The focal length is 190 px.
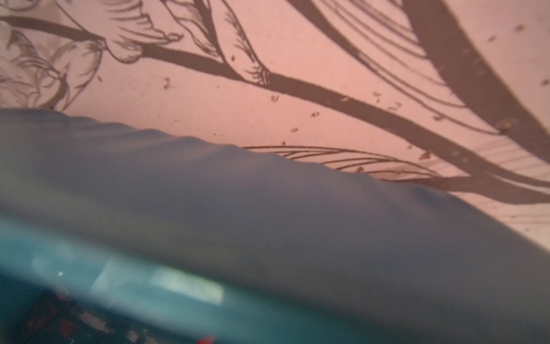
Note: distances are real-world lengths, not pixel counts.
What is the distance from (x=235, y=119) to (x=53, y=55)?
8.4cm

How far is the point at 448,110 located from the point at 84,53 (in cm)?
14.0

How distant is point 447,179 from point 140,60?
12.5 centimetres

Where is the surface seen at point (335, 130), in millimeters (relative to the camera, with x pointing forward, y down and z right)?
(72, -13, 24)

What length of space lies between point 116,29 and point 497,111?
0.136 metres

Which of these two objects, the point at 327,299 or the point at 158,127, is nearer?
the point at 327,299

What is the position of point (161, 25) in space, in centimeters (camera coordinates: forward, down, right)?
(7.1, -4.9, -4.0)

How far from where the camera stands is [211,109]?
3.07 inches

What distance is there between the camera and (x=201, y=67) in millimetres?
73

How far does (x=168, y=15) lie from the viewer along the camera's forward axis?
69 mm

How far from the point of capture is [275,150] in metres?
0.079

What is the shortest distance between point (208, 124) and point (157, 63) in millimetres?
29

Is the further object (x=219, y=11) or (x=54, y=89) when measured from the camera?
(x=54, y=89)

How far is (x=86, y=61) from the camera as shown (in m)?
0.081

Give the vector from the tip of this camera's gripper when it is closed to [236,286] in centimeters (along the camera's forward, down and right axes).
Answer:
(-4.8, -2.4, -0.9)

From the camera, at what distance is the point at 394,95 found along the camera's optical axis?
0.213 feet

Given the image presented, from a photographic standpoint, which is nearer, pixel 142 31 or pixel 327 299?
pixel 327 299

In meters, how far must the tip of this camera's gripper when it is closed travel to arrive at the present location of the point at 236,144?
0.063

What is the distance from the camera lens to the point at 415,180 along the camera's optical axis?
7.3cm

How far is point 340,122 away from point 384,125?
15 mm

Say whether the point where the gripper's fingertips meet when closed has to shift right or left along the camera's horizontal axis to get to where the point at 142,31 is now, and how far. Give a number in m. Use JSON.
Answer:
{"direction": "left", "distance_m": 0.049}

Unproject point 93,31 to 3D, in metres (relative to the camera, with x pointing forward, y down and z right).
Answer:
(0.076, -0.050, -0.070)

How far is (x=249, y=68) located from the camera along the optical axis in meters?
0.070

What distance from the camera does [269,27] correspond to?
6.5cm
